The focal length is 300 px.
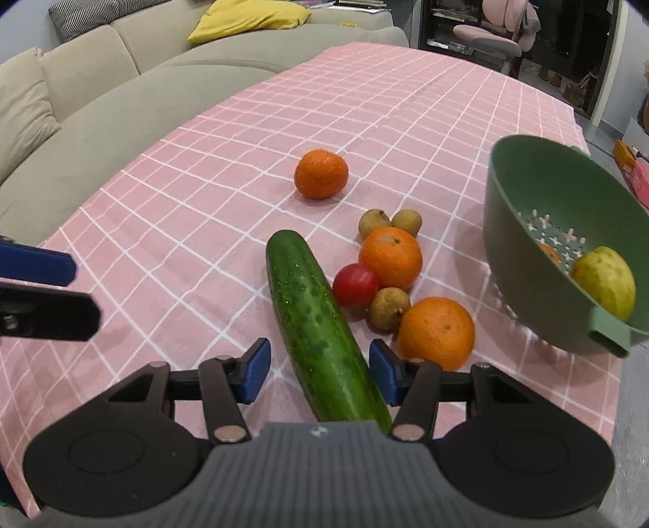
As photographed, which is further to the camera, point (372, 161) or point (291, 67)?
point (291, 67)

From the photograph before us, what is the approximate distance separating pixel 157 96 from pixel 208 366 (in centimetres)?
67.7

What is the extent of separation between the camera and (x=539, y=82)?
81.85 inches

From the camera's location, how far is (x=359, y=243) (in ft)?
0.785

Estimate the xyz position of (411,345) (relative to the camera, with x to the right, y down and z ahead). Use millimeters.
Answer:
(49, 40, 160)

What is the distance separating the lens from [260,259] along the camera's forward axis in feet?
0.760

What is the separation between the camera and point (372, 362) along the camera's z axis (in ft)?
0.459

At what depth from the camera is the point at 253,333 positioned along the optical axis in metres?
0.195

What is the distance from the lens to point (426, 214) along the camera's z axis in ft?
0.843

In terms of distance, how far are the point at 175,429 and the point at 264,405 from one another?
12.4 cm

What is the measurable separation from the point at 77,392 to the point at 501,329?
322 mm

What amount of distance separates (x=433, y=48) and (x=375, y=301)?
2.667 meters

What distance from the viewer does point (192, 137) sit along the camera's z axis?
1.217ft

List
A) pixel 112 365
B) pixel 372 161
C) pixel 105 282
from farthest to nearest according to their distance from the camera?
pixel 372 161 > pixel 105 282 > pixel 112 365

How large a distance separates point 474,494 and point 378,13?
5.293 feet

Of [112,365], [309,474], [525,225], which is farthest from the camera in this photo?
[112,365]

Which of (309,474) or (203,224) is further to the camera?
(203,224)

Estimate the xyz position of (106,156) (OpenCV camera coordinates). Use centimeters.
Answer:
(-35.7, -19.1, 38.2)

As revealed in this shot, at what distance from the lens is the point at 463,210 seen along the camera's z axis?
0.855 feet

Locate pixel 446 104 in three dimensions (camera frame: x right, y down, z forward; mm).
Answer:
(206, -279, 419)

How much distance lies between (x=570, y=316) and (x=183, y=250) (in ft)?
0.929

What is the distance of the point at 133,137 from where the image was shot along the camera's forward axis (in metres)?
0.410
